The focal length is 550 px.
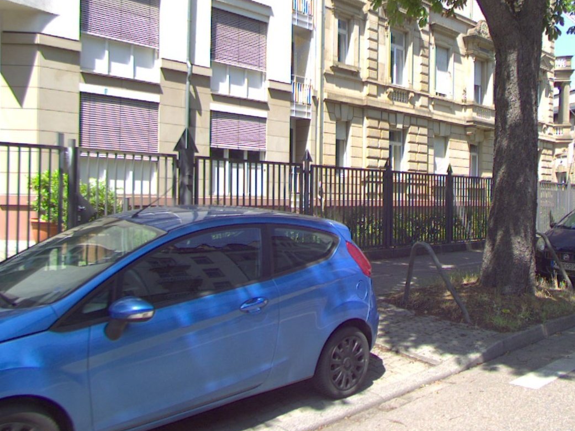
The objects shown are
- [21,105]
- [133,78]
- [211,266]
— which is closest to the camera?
[211,266]

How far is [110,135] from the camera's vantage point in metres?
14.2

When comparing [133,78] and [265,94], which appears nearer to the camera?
[133,78]

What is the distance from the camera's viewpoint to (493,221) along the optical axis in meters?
7.69

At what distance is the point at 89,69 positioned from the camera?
13.9 m

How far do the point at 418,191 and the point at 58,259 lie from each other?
20.3 m

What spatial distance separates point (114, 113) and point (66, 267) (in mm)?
11010

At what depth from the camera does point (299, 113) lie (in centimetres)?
1845

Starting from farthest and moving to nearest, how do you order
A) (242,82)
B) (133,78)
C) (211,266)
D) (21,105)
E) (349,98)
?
(349,98), (242,82), (133,78), (21,105), (211,266)

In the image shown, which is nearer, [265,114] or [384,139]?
[265,114]

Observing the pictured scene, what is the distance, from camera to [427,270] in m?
10.2

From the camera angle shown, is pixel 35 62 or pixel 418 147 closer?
pixel 35 62

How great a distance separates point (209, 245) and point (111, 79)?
10901 mm

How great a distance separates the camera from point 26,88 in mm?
12982

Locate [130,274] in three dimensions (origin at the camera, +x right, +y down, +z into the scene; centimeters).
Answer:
(-135, 49, 483)

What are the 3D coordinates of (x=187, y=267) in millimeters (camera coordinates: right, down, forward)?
(-848, 429, 4742)

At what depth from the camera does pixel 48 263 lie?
411 centimetres

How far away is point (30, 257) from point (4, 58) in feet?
36.4

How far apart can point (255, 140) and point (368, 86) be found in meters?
5.64

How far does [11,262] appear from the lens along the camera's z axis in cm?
379

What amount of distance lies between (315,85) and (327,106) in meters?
0.86

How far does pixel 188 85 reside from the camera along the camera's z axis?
15515 millimetres

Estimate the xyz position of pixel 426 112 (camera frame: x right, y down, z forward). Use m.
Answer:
(5.79, -4.14, 22.54)
